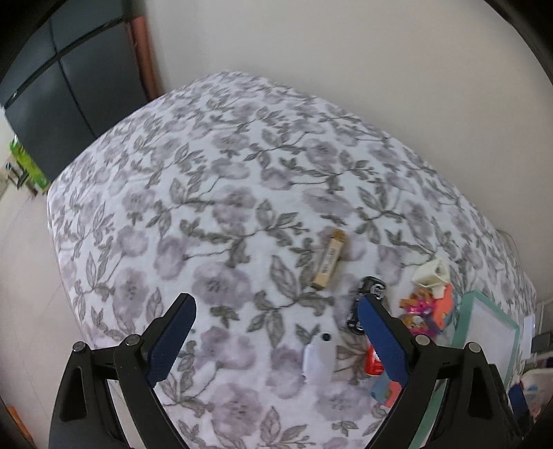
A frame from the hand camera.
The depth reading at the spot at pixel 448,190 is 344 millimeters.
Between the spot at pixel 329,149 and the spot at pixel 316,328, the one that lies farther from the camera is the spot at pixel 329,149.
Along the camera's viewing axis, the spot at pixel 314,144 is 370 millimeters out.
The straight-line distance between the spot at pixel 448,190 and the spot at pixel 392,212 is 202 millimeters.
